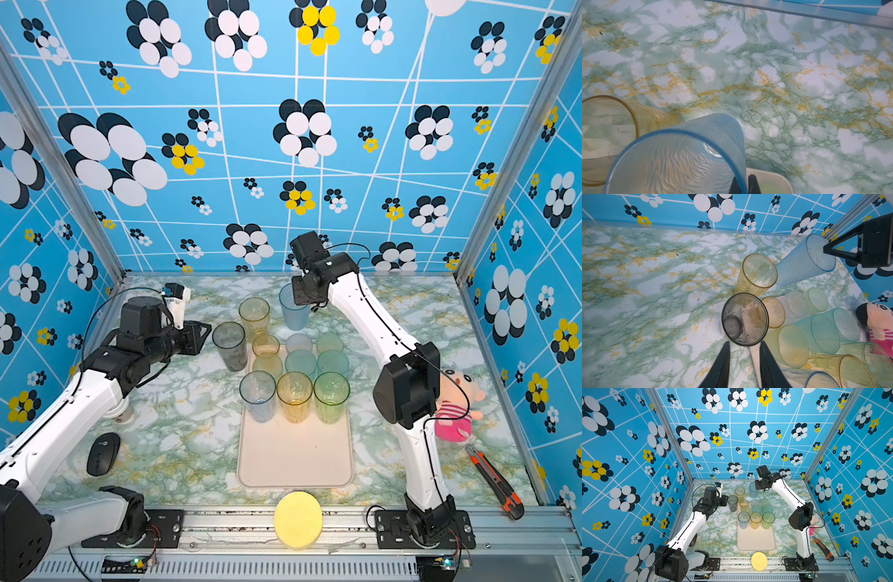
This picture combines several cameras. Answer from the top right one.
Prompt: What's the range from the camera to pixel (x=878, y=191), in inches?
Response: 10.4 inches

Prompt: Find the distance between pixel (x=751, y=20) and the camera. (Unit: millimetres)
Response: 315 millimetres

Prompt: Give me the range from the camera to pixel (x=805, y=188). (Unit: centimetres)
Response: 27.0 centimetres

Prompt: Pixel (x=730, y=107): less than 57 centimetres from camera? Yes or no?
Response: yes

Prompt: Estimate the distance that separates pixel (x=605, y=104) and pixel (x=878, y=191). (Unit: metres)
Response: 0.426 metres

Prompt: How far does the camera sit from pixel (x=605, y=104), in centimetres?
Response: 16.8 centimetres

